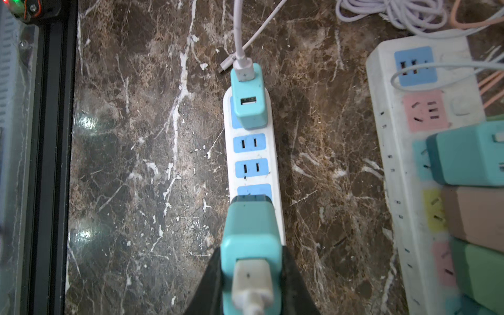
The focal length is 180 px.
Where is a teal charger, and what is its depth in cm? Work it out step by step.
Location: (251, 239)
Edge pixels: (220, 255), (282, 255)
Span in the image = 282 - 220 = 62 px
Physical span ≈ 2.5 cm
Depth = focal length × physical span / span in the image = 180 × 2.5 / 62 = 7.3 cm
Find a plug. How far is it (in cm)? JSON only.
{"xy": [252, 297], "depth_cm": 5.6}
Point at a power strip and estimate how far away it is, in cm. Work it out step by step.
Location: (251, 149)
Edge pixels: (227, 169), (277, 163)
Span in the image = √((277 - 227)² + (169 - 163)²) = 50 px
Physical span ≈ 5.1 cm
Depth = focal length × physical span / span in the image = 180 × 5.1 / 50 = 18.4 cm
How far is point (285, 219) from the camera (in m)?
0.197
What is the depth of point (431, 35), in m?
0.170
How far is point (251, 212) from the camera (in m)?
0.088
